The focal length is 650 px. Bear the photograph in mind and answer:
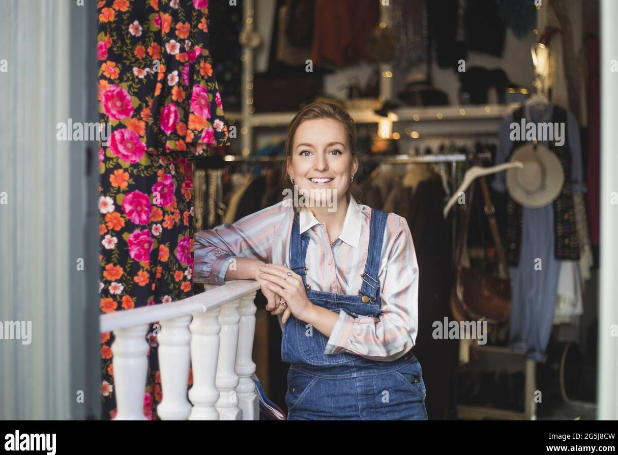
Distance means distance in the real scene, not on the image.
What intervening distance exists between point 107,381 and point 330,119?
108cm

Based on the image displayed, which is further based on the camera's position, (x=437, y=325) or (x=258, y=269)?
(x=437, y=325)

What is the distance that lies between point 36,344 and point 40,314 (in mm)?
68

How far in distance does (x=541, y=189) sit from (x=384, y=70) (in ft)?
4.36

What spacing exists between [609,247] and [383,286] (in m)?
0.75

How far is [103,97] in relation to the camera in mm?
2054

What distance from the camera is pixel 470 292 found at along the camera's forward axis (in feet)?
10.2

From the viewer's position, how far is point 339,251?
6.99 feet

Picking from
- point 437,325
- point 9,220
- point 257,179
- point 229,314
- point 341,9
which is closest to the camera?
point 9,220

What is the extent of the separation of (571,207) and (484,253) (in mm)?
592

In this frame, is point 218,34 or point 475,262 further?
point 218,34

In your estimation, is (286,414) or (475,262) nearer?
(286,414)

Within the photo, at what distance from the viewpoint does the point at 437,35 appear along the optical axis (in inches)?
159

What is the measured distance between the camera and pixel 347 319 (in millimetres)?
1988

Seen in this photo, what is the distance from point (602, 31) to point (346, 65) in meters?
2.90

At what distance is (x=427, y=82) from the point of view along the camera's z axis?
3992 millimetres

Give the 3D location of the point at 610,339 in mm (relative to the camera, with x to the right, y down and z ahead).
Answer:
(691, 256, 1497)

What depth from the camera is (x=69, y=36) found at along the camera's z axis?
1.45 metres

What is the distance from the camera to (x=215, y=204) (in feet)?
12.1

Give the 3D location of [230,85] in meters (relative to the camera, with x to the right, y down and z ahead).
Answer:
(-0.53, -0.95, 4.37)

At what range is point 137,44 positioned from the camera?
2.10 metres

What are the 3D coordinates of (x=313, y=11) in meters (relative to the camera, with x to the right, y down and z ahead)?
(0.03, -1.39, 4.21)

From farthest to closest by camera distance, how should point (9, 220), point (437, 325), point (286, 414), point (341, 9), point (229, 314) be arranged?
point (341, 9) > point (437, 325) > point (286, 414) > point (229, 314) > point (9, 220)
